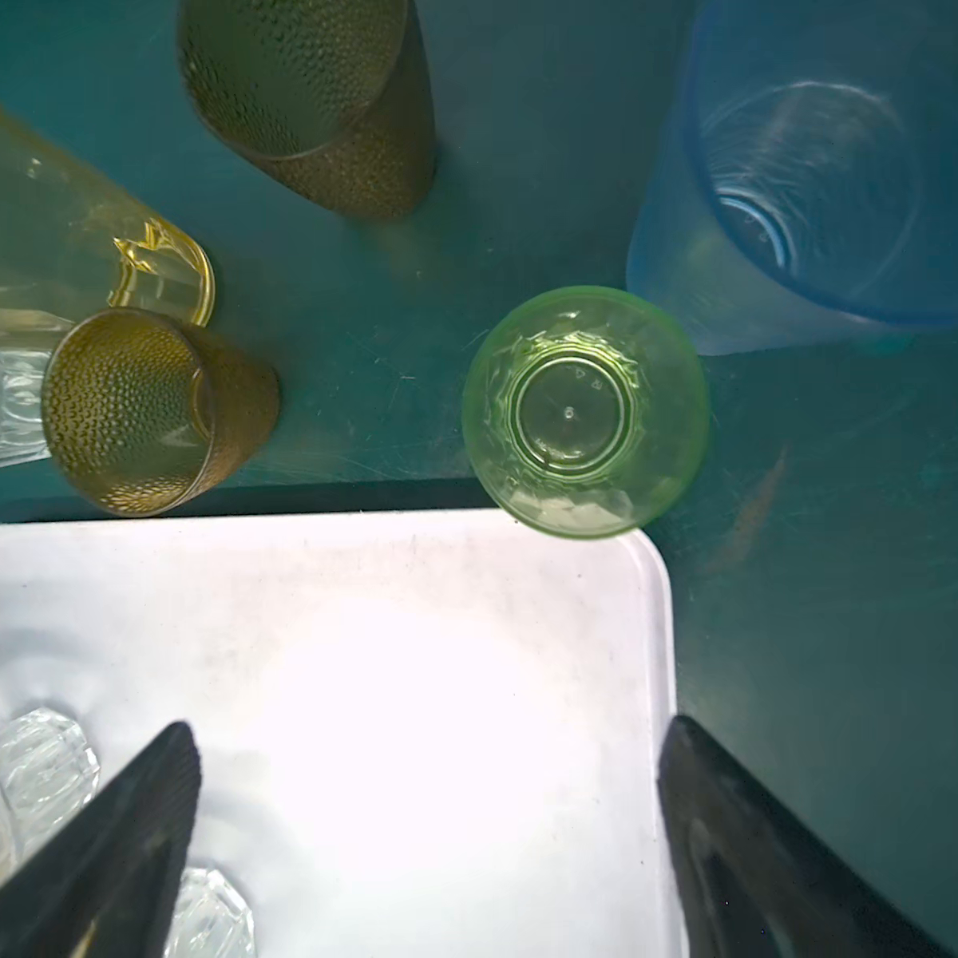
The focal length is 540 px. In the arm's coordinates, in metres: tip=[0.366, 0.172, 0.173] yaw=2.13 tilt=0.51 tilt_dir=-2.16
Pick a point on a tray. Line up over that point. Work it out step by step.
Tray: pixel (413, 673)
Going straight down, the gripper lands at: (494, 571)
Gap right in the picture ~ -0.040 m
Gap up in the picture ~ -0.048 m
Picture right, in the arm's axes = (cos(yaw), sin(yaw)) = (cos(2.13), sin(2.13)) = (-0.531, 0.848)
Picture up, in the arm's axes = (-sin(yaw), cos(yaw)) = (-0.848, -0.531)
Move = gap right * picture right + gap up * picture up = -0.040 * (-0.531, 0.848) + (-0.048) * (-0.848, -0.531) = (0.062, -0.008) m
Target = tip + move = (0.366, 0.172) + (0.062, -0.008) = (0.428, 0.164) m
Length of the move = sqrt(0.062**2 + (-0.008)**2) = 0.063 m
Lined up already (within 0.02 m)? 0.063 >= 0.02, so no
